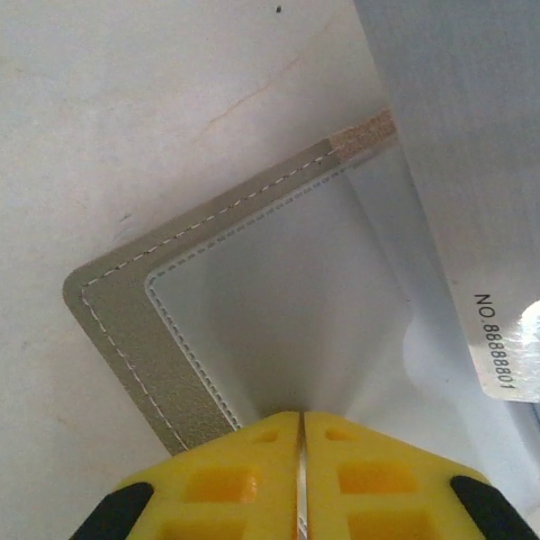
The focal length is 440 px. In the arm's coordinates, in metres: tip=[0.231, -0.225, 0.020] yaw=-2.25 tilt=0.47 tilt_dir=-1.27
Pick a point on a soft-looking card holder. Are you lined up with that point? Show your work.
Soft-looking card holder: pixel (272, 305)
Going straight down, the gripper lands at: (296, 426)
Error right in the image ≈ -0.005 m
Error up in the image ≈ 0.027 m
Image right, in the arm's axes = (cos(yaw), sin(yaw)) = (cos(-2.25), sin(-2.25)) = (-0.628, -0.778)
Image up, in the arm's axes = (-sin(yaw), cos(yaw)) = (0.778, -0.628)
Move = error right * image right + error up * image up = -0.005 * (-0.628, -0.778) + 0.027 * (0.778, -0.628) = (0.024, -0.013) m
Goal = tip + move = (0.231, -0.225) + (0.024, -0.013) = (0.255, -0.238) m
Distance to move = sqrt(0.024^2 + (-0.013)^2) = 0.027 m
Lined up (within 0.02 m)? 0.027 >= 0.02, so no
